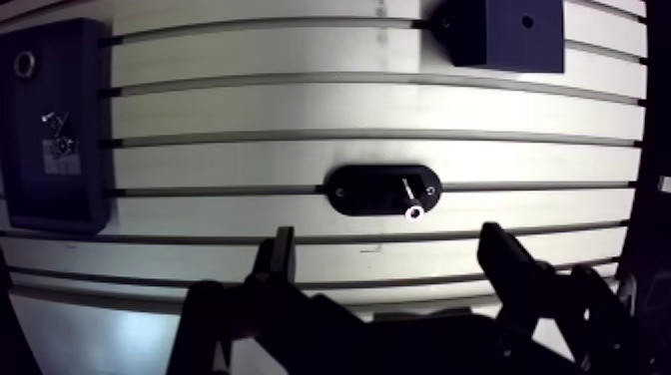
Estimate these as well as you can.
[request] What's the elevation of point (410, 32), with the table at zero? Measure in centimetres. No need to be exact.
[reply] 0
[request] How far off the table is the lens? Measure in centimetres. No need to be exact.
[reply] 33
